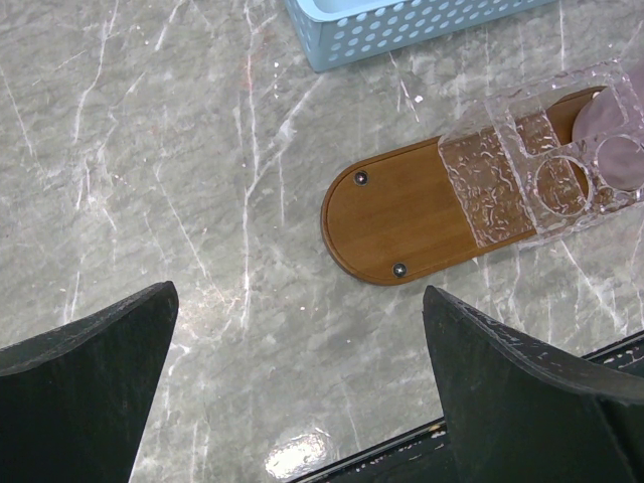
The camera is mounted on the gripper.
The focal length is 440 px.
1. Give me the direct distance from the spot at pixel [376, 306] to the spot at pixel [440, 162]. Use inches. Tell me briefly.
Roughly 4.9 in in a straight line.
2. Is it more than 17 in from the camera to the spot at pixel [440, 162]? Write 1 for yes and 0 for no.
0
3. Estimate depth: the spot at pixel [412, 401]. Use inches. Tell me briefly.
Somewhere near 13.4 in.
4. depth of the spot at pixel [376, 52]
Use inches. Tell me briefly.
It's roughly 14.9 in from the lens.
